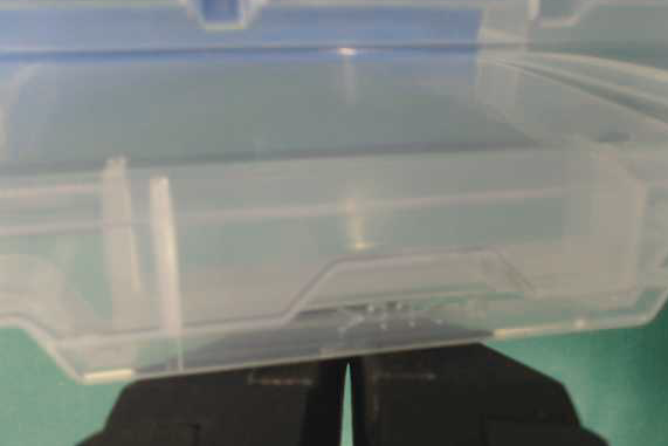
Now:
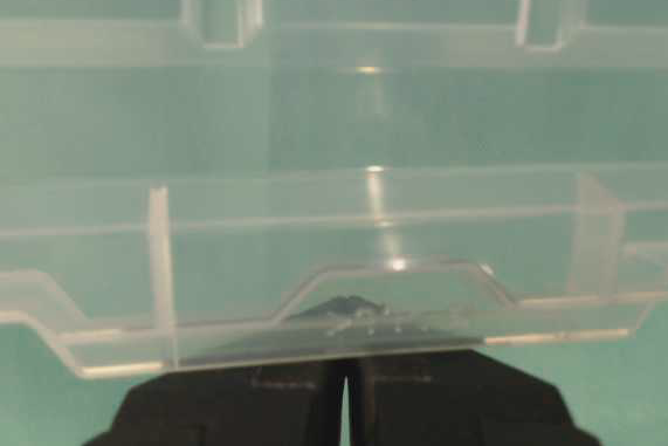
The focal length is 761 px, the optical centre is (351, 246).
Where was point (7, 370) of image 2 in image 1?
out of view
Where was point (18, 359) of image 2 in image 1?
out of view
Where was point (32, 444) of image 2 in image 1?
out of view
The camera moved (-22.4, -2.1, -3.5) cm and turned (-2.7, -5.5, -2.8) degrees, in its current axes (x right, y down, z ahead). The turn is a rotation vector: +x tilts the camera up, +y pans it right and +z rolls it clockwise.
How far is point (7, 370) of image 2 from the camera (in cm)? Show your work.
In image 1: out of view, so can't triangulate
Estimated depth ≈ 27.8 cm
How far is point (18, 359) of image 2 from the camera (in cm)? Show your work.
In image 1: out of view, so can't triangulate
Estimated depth ≈ 27.8 cm
